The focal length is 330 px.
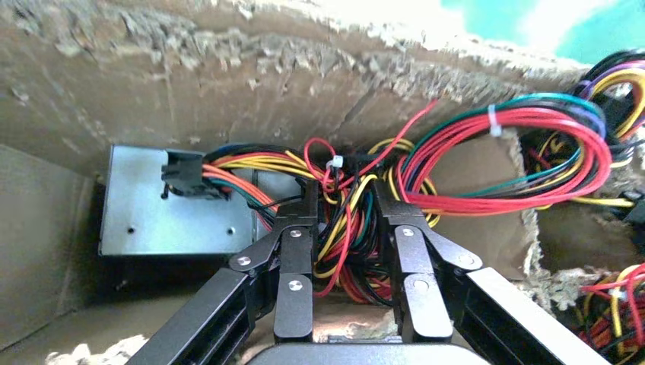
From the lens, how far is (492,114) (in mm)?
156

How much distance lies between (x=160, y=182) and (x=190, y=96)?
0.237ft

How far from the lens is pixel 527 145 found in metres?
0.174

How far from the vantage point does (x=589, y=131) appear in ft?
0.456

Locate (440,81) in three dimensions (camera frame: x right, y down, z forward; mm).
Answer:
(52, -47, 150)

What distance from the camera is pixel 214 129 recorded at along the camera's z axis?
178mm

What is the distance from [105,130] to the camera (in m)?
0.170

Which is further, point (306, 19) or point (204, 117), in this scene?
point (204, 117)

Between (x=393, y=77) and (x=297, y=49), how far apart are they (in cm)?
4.5

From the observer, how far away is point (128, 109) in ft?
0.505

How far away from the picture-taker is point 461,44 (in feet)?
0.449

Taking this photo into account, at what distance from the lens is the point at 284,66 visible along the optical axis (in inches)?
5.20

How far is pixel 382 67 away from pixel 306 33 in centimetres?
3.6

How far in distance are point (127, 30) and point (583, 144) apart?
0.604 ft

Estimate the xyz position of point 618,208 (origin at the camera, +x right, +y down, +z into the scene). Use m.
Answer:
(0.144, 0.011, 0.161)

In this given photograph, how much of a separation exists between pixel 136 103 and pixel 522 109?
17.5 cm

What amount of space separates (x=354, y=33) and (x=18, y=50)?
0.116 m

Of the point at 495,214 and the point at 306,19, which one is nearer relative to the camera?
the point at 306,19

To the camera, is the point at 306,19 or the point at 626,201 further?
the point at 626,201

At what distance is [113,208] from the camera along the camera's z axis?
186 mm

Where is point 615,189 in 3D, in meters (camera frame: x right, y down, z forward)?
(0.147, 0.002, 0.166)
